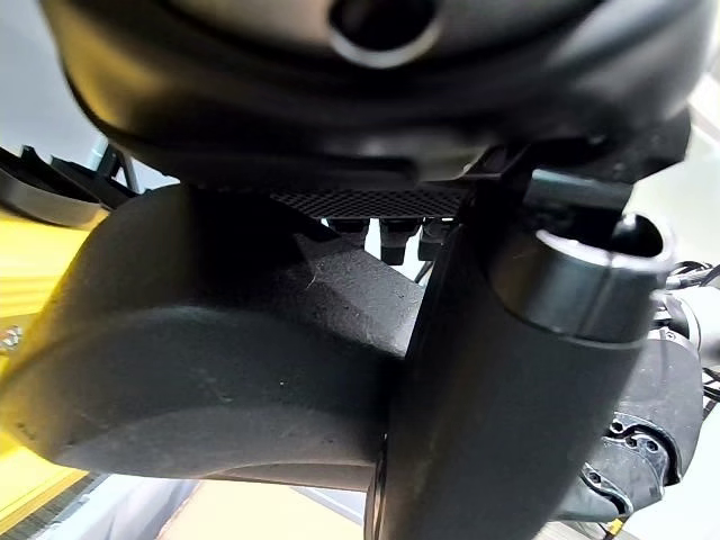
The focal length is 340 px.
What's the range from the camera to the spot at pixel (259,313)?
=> The spot at pixel (259,313) lies at roughly 7.3 cm from the camera.
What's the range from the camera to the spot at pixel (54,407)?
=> The spot at pixel (54,407) lies at roughly 7.2 cm from the camera.
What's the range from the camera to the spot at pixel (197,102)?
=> The spot at pixel (197,102) lies at roughly 4.6 cm from the camera.
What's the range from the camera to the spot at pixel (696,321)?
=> The spot at pixel (696,321) lies at roughly 19.4 cm from the camera.
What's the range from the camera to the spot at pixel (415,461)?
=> The spot at pixel (415,461) lies at roughly 7.0 cm from the camera.
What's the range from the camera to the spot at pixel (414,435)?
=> The spot at pixel (414,435) lies at roughly 6.9 cm from the camera.
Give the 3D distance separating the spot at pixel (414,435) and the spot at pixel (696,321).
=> As the crow flies, the spot at pixel (414,435) to the spot at pixel (696,321) is 21.5 cm.
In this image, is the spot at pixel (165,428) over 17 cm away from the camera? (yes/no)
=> No.
